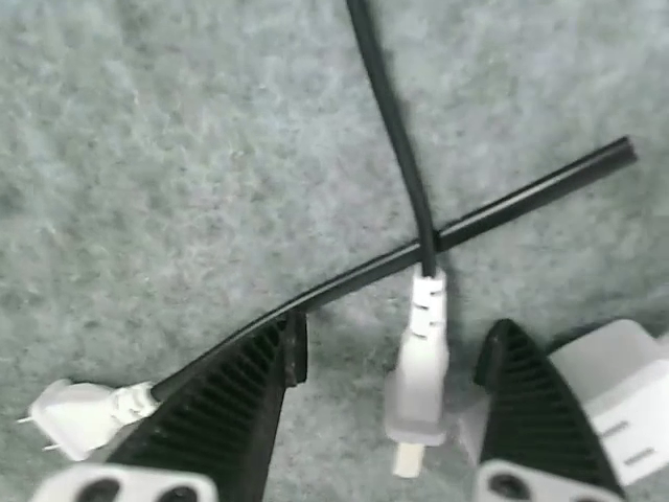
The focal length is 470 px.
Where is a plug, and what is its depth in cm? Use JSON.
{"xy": [79, 417], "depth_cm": 13.8}
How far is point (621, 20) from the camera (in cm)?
8.6
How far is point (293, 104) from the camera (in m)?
0.10
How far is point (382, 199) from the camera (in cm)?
10.7
